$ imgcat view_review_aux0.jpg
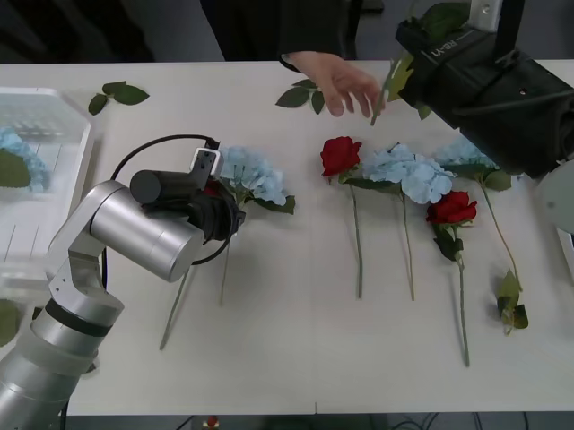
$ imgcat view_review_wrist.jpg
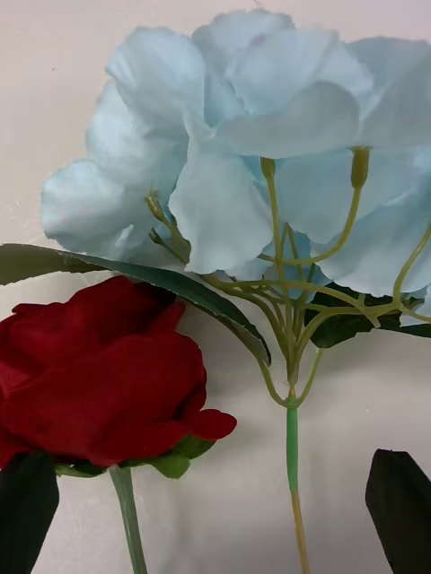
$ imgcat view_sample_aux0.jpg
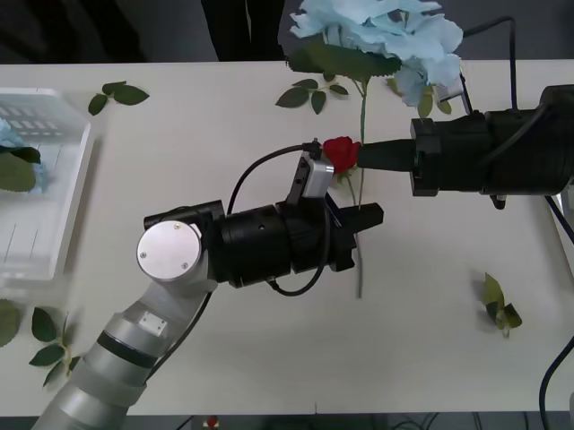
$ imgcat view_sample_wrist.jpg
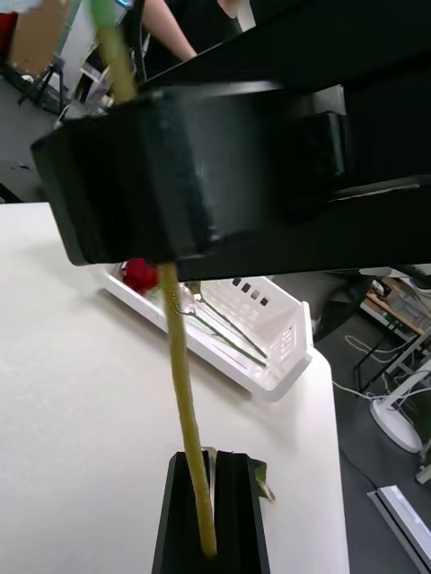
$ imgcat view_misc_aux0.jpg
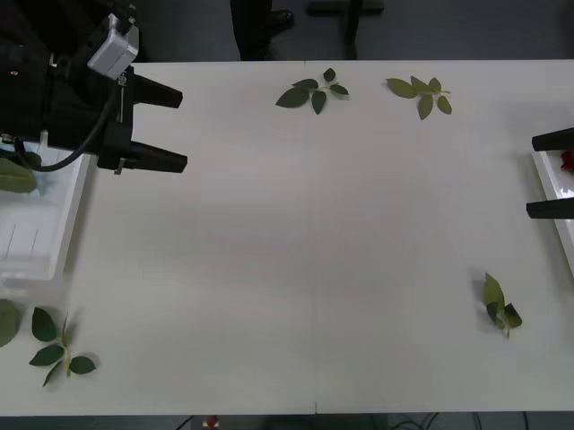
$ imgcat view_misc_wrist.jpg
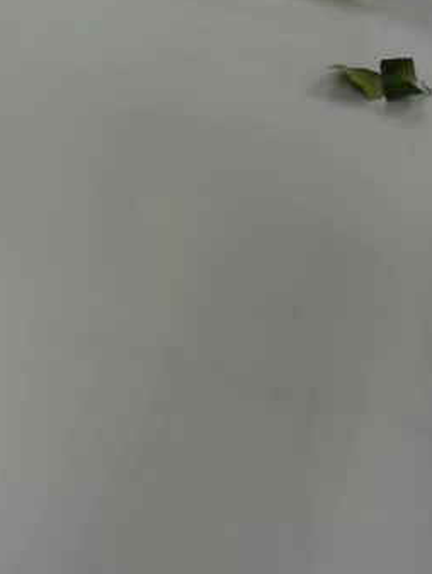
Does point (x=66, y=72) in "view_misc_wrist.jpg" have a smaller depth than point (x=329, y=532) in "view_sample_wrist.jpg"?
nope
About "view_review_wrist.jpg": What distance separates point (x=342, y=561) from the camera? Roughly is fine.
approx. 6 in
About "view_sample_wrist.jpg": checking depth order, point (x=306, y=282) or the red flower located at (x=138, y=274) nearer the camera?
the red flower located at (x=138, y=274)
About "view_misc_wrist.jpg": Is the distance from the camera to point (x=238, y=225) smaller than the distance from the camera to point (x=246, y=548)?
nope
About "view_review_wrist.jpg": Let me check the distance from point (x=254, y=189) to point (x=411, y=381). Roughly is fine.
approx. 5 in
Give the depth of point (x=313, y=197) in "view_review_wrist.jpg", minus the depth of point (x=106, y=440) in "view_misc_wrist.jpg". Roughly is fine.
-13 in
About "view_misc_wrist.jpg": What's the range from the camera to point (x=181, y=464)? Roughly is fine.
approx. 17 in
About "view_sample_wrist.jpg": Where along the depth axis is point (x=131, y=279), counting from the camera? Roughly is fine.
approx. 24 in
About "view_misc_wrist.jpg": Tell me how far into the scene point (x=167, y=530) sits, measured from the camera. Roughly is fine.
approx. 16 in
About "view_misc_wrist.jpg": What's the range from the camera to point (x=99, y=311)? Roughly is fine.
approx. 18 in
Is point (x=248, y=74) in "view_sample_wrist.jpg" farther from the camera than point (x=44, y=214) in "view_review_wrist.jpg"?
nope
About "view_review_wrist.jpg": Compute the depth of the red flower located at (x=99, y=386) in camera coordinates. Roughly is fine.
approx. 4 in
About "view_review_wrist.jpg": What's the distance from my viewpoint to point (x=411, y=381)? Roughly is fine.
approx. 7 in
